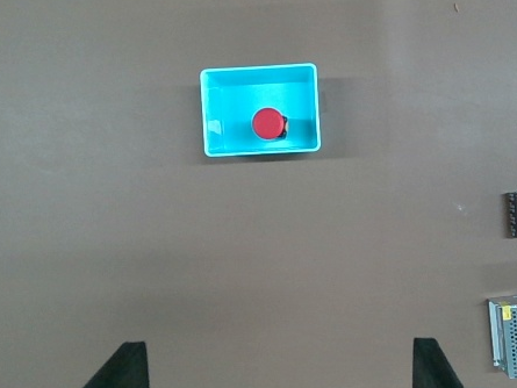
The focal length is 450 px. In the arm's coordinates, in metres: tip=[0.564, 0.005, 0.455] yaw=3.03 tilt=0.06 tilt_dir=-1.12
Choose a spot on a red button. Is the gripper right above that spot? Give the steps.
Red button: pixel (267, 123)
Going straight down, the gripper lands at: (315, 212)
Offset right in the picture ≈ -0.053 m
Offset up in the picture ≈ 0.117 m
Picture right, in the arm's axes = (cos(yaw), sin(yaw)) = (cos(3.03), sin(3.03)) = (-0.994, 0.111)
Picture up, in the arm's axes = (-sin(yaw), cos(yaw)) = (-0.111, -0.994)
Move = offset right * picture right + offset up * picture up = -0.053 * (-0.994, 0.111) + 0.117 * (-0.111, -0.994) = (0.040, -0.122) m
New position = tip + move = (0.564, 0.005) + (0.040, -0.122) = (0.604, -0.117) m
Length of the move = sqrt(0.040^2 + (-0.122)^2) = 0.128 m
Lined up (within 0.02 m)? 0.128 >= 0.02, so no
